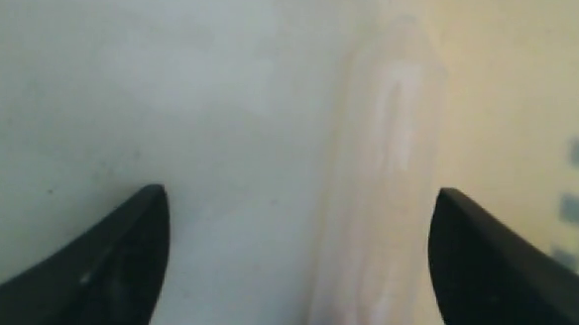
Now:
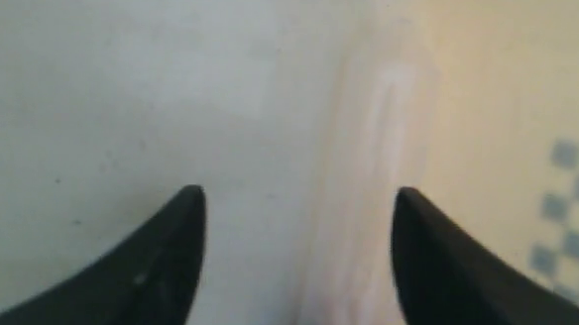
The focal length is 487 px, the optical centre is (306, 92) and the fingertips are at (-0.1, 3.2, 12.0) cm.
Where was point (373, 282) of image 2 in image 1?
[386, 290]
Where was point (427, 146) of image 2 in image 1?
[437, 147]
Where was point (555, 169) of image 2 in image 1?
[573, 169]
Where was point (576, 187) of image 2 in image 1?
out of view
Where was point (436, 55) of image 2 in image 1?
[445, 55]
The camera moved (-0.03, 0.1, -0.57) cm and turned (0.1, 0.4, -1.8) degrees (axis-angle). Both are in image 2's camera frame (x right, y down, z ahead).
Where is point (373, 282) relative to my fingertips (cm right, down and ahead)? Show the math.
Match in image 1: (386, 290)
Lens distortion: small
With the camera's turn undone = (386, 290) rotated by (-0.1, -0.4, 1.8) degrees = (376, 293)
Shift in y = 293 − 282 = 11 px
Pixels from centre = 293 − 92 = 201 px
Depth = (focal length × move down − pixels from centre × move ahead) / shift = (487 × 0.1 − 201 × (-0.57)) / 11 = (48.7 − (-114.57)) / 11 = 163.27 / 11 = 14.8 cm
Right of the camera = (x − centre x) × depth / focal length = (373 − 306) × 14.8 / 487 = 2.0 cm
Down from the camera = (y − centre y) × depth / focal length = (282 − 92) × 14.8 / 487 = 5.8 cm
From the fingertips = (right, down, depth) − fingertips = (2.0, 5.8, 14.8) − (-0.1, 3.2, 12.0) = (2.1, 2.6, 2.8) cm
Is that point where the fingertips would close? no
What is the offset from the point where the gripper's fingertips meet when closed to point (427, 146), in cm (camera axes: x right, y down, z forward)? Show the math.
Match in image 1: (437, 147)
Lens distortion: small
With the camera's turn undone = (437, 147) rotated by (-0.1, -0.4, 1.8) degrees = (432, 152)
Shift in y = 152 − 146 = 6 px, too small to triangulate
Depth by eye ≈ 15.4 cm
Right of the camera = (x − centre x) × depth / focal length = (427 − 306) × 15.4 / 487 = 3.8 cm
Down from the camera = (y − centre y) × depth / focal length = (146 − 92) × 15.4 / 487 = 1.7 cm
From the fingertips = (right, down, depth) − fingertips = (3.8, 1.7, 15.4) − (-0.1, 3.2, 12.0) = (3.9, -1.5, 3.4) cm
Is that point where the fingertips would close? no
